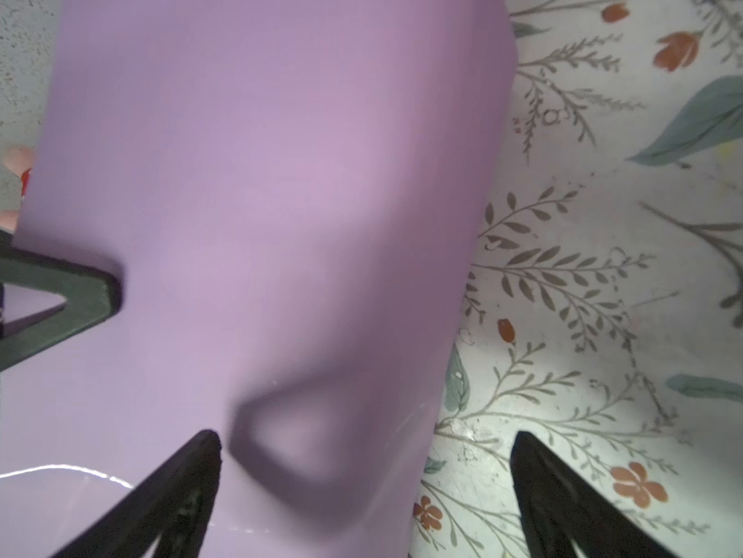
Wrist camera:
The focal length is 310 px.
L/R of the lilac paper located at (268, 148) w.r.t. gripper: left
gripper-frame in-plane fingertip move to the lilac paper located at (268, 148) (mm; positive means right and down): (-29, -78)
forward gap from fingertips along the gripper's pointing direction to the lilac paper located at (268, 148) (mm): 32
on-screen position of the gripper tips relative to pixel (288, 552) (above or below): above
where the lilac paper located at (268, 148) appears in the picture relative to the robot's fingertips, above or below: above
